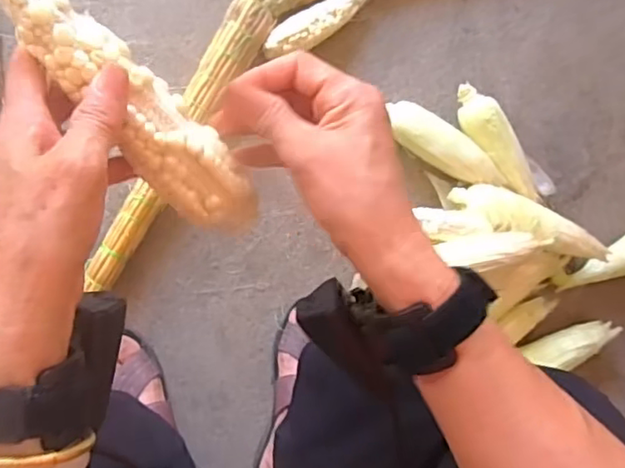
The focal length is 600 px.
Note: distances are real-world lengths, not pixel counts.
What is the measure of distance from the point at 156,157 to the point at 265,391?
1.744 ft

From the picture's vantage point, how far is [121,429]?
1.870ft

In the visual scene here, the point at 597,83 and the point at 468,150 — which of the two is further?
the point at 597,83

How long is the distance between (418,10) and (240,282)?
0.428 meters

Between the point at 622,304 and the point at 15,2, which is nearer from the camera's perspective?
the point at 15,2

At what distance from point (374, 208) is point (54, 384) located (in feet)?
0.546

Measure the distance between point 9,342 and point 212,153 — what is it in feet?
0.453

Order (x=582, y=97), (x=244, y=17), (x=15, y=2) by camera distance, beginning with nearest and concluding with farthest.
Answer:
1. (x=15, y=2)
2. (x=244, y=17)
3. (x=582, y=97)

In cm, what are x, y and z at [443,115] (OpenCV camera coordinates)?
(17.0, -15.9, 80.5)

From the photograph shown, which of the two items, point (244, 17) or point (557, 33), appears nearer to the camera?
point (244, 17)

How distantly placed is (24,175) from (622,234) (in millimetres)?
835

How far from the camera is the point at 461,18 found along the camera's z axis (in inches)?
31.89

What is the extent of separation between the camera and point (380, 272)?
30.8cm

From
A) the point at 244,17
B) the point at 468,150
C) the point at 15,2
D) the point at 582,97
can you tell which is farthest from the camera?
the point at 582,97

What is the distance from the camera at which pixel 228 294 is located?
2.516 ft

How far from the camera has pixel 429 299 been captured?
30.5cm

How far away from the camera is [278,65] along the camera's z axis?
31.6 centimetres

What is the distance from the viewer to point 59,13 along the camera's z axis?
0.266 m

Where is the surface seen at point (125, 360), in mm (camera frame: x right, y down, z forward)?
(-220, 147, 702)

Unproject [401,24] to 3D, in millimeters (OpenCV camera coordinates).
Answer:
(116, -279, 793)

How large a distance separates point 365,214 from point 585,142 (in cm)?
67.5

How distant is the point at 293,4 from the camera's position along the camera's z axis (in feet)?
2.372

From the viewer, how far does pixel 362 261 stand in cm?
30.9
